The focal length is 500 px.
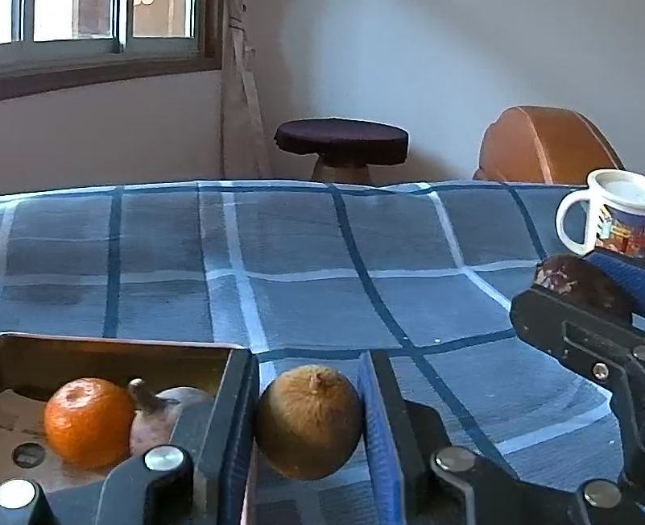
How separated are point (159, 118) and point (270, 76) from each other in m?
0.897

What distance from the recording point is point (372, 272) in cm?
42.4

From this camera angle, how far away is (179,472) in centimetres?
7.5

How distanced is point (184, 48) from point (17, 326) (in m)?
2.118

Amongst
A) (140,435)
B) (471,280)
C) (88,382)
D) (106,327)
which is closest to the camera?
(140,435)

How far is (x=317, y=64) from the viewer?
252.6 centimetres

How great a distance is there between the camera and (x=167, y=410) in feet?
0.650

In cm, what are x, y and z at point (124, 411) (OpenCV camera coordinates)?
(-9.3, 7.2, 21.5)

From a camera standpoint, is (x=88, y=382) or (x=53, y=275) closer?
(x=88, y=382)

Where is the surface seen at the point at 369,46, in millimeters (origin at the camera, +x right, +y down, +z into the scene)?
(254, -1129, 2424)

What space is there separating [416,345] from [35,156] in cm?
136.4

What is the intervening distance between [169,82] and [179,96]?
0.322ft

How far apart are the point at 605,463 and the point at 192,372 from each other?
0.235 meters

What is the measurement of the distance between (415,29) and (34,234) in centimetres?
239.4

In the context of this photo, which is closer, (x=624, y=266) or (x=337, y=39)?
(x=624, y=266)

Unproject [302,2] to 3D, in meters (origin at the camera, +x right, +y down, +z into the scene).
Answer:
(-0.099, -1.390, 2.406)

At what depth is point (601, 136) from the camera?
1.344 metres

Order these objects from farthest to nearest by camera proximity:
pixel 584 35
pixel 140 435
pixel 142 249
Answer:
pixel 584 35, pixel 142 249, pixel 140 435

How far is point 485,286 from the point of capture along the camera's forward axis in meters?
0.421

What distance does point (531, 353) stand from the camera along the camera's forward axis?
1.088ft

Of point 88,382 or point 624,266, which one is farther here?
point 88,382

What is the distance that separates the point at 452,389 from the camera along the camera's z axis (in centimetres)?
29.6

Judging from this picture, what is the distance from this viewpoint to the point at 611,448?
0.240 meters
